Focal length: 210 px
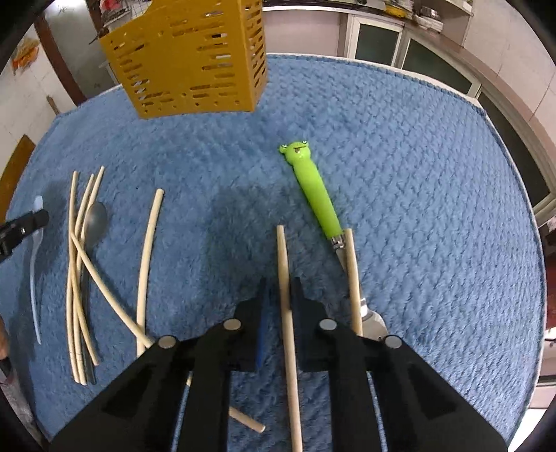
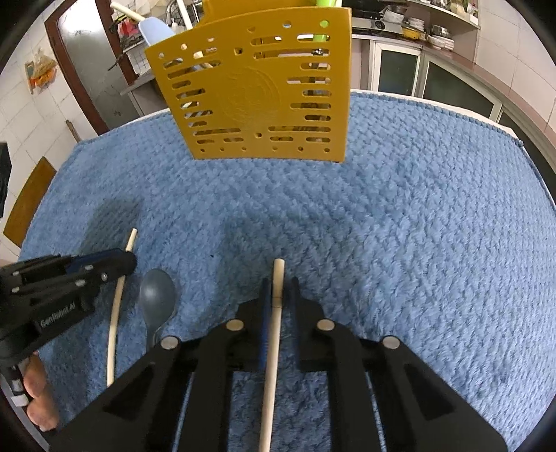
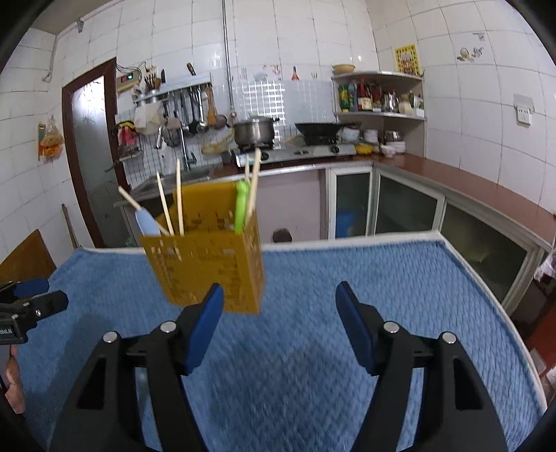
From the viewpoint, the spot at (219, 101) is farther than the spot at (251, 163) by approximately 24.9 cm.
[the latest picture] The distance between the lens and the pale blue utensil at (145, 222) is 25.0 cm.
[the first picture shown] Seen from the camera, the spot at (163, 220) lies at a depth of 14.5 cm.
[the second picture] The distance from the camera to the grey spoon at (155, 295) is 12.3 cm.
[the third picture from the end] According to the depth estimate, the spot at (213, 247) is 13.6 cm from the camera.
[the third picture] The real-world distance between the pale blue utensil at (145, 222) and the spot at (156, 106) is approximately 135.9 cm.
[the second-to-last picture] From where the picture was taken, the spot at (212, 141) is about 18.4 cm away.
